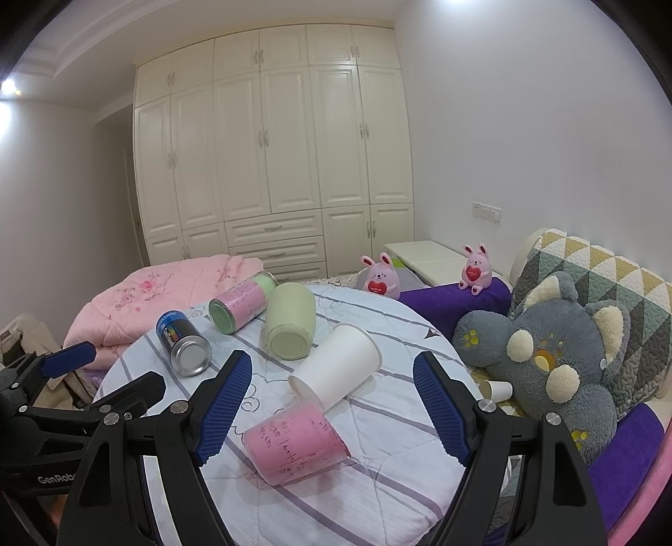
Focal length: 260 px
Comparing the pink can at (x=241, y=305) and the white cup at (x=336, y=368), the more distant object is the pink can.
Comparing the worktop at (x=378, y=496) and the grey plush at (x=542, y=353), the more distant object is the grey plush.
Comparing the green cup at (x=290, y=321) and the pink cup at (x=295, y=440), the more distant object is the green cup.
